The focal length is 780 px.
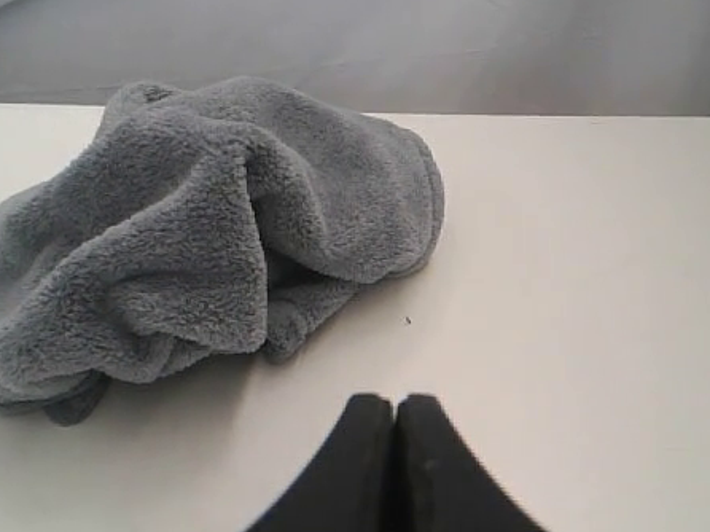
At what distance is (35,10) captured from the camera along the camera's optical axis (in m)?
1.157

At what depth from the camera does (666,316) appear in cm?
44.8

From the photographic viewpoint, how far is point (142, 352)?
13.01 inches

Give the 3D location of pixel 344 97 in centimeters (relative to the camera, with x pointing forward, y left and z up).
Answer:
(122.6, 1.6, 26.2)

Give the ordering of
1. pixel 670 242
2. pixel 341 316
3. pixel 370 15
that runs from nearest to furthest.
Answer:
pixel 341 316, pixel 670 242, pixel 370 15

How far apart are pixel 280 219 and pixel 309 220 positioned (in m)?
0.016

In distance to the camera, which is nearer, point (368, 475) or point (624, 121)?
point (368, 475)

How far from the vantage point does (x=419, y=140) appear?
531 millimetres

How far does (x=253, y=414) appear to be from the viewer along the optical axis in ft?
1.253

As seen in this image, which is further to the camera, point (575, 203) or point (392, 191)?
point (575, 203)

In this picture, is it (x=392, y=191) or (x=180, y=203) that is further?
(x=392, y=191)

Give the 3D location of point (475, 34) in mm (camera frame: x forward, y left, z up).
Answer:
(1172, -180, 346)

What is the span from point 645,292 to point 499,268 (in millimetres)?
88

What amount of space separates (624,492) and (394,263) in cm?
17.1

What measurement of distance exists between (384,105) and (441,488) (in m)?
1.179

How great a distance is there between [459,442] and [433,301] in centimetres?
36.2

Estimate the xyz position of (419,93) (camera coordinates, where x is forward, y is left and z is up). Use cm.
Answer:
(122.1, -10.1, 26.9)

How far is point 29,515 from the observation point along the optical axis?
33.3 centimetres

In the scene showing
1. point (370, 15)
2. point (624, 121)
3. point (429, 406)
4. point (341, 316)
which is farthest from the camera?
point (370, 15)

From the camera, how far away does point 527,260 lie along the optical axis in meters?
0.497

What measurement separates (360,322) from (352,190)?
0.075m

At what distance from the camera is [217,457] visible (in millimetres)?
358

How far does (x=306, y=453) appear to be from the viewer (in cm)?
36.1
